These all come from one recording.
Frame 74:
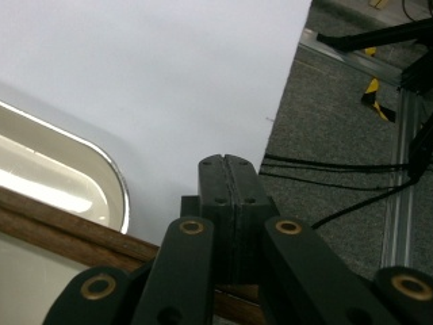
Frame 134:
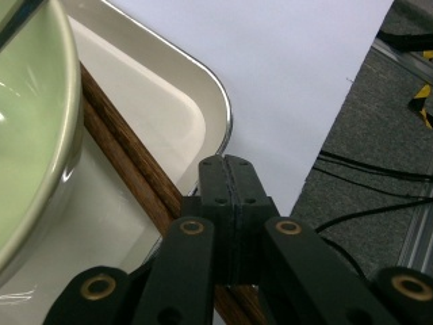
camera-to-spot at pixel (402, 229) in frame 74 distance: 34.2 inches.
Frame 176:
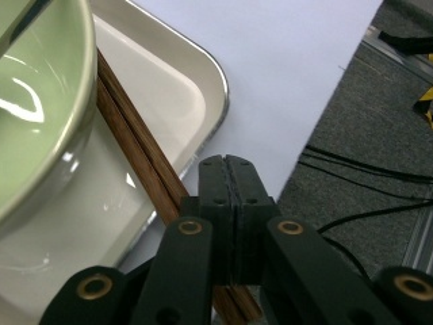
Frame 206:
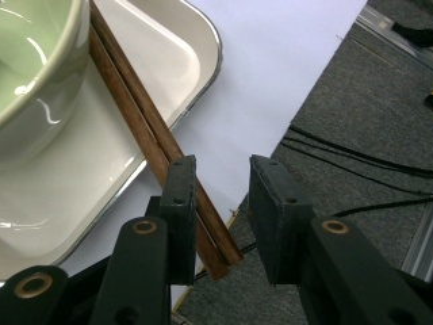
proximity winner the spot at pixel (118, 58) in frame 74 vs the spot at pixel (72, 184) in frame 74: The spot at pixel (72, 184) in frame 74.
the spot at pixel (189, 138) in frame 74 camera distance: 5.4 inches.
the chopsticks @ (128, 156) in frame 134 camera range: 3.9 inches.
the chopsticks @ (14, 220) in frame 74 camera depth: 4.0 inches.
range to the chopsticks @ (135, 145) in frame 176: 4.3 inches.
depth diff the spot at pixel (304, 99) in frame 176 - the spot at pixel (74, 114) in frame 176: 3.8 inches.
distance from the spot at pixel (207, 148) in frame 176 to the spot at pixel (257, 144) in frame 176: 1.0 inches.
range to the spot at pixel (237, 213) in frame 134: 3.0 inches.
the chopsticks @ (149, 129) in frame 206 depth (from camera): 4.7 inches.
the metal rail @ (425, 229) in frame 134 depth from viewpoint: 34.3 inches.
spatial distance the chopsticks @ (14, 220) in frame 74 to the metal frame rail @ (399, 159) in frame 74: 42.2 inches.
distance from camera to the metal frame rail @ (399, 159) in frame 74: 37.6 inches.
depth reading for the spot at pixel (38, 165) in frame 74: 4.6 inches.
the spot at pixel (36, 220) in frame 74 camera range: 4.0 inches.
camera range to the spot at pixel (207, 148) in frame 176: 5.8 inches.
